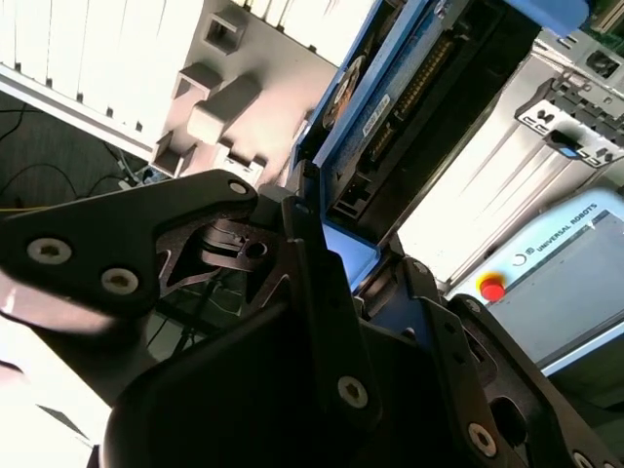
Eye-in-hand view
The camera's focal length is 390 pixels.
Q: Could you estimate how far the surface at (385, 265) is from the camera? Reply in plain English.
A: 0.136 metres or so.
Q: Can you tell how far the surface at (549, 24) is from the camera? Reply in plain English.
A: Approximately 0.103 metres.
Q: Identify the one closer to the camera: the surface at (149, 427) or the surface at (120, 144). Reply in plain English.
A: The surface at (149, 427) is in front.
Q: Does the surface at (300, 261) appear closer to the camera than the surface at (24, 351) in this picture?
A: no
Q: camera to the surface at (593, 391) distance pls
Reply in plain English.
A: Close to 1.748 metres.
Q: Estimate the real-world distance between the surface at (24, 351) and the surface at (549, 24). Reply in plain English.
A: 0.141 metres
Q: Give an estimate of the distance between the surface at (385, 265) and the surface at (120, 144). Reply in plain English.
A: About 0.491 metres, straight-line.
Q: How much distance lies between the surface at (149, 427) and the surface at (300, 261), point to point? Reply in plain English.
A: Roughly 0.048 metres in a straight line.
